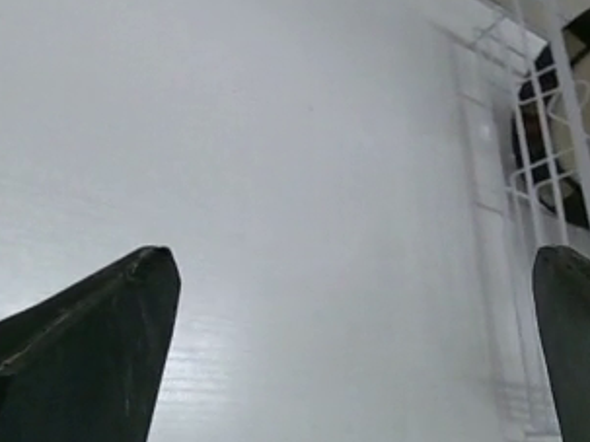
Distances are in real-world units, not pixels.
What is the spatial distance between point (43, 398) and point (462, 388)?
0.456 metres

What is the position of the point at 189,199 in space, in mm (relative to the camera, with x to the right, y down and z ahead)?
(-58, -13, 440)

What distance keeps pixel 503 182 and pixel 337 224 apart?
0.696 feet

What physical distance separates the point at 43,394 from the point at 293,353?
13.86 inches

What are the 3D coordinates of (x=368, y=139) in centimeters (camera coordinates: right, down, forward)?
(5.5, -6.0, 55.6)

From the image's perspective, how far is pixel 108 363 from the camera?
0.390 feet

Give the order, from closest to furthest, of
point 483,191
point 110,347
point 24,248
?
point 110,347 < point 24,248 < point 483,191

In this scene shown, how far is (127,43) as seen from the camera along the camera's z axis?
0.454 metres

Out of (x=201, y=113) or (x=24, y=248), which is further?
(x=201, y=113)

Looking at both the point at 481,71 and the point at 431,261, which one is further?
the point at 481,71

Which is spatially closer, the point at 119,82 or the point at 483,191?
the point at 119,82

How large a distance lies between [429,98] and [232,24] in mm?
191

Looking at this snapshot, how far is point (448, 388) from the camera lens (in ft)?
1.680

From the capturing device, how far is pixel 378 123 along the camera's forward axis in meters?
0.570

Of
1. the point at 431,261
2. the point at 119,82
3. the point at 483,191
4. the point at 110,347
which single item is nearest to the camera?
the point at 110,347

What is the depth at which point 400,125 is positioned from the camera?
0.585 m

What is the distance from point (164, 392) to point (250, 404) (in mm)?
50

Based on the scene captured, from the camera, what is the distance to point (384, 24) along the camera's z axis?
62.7 centimetres

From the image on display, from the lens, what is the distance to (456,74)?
664 mm

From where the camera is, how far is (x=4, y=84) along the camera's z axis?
0.396m

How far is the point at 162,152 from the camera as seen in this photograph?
44.1 centimetres

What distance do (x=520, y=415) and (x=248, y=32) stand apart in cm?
33.6

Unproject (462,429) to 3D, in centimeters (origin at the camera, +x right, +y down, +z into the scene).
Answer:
(11.2, 13.8, 50.6)
